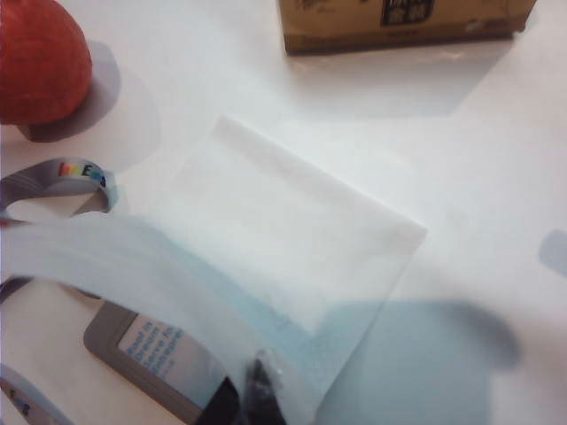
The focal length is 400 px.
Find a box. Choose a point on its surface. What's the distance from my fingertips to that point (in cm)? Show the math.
Where the fingertips would meet: pixel (250, 367), depth ≈ 9.6 cm
Box: pixel (315, 24), depth ≈ 22.1 cm
Ahead = object depth - fingertip depth = 22.1 - 9.6 = 12.5 cm
Right of the fingertips ≈ 2.4 cm
Down from the fingertips ≈ -13.9 cm
Straight-line distance = √(ahead² + right² + down²) = √(12.5² + 2.4² + (-13.9)²) = 18.8 cm
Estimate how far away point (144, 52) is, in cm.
26.5
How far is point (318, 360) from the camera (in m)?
0.19
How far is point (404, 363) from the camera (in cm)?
18.6
